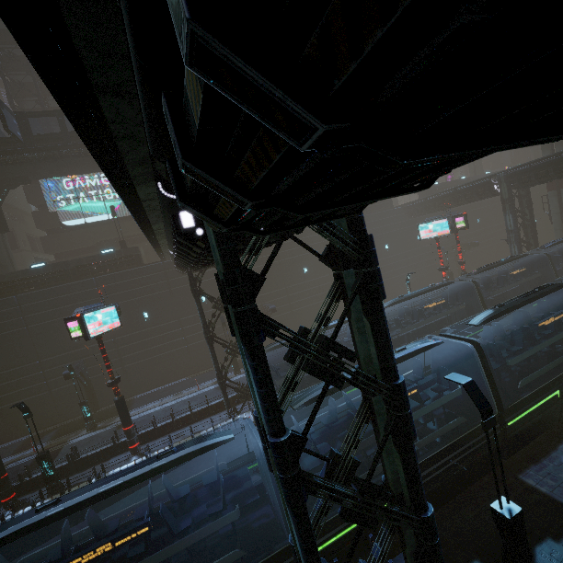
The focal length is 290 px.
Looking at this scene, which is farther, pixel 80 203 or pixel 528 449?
pixel 80 203

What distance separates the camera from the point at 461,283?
2076 centimetres

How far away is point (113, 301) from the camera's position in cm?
2802

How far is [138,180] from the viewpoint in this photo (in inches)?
259

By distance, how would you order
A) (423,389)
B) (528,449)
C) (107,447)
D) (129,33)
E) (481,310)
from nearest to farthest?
(129,33)
(423,389)
(528,449)
(107,447)
(481,310)

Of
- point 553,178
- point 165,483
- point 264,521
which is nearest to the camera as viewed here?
point 165,483

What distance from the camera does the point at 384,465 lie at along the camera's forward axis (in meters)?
7.03

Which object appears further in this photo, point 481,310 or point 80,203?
point 80,203

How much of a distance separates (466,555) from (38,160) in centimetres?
3793

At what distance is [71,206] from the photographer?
35.8m

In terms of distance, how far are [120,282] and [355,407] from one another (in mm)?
25516

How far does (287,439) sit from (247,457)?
12868mm

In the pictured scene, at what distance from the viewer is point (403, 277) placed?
130ft

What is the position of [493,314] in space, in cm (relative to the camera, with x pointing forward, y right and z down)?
(1210, 883, 137)

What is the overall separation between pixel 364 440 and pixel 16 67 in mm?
51860

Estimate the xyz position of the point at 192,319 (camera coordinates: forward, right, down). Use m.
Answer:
(30.43, -9.13, 3.95)

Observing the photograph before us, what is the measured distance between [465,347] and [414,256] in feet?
105

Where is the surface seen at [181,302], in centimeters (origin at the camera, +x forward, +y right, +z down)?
(3027, -1020, 213)

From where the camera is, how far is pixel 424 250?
40.8 metres

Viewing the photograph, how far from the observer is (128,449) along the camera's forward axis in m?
18.9

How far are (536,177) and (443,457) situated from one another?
26886 mm

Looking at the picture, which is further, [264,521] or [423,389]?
[423,389]

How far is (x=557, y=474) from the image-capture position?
10031 mm
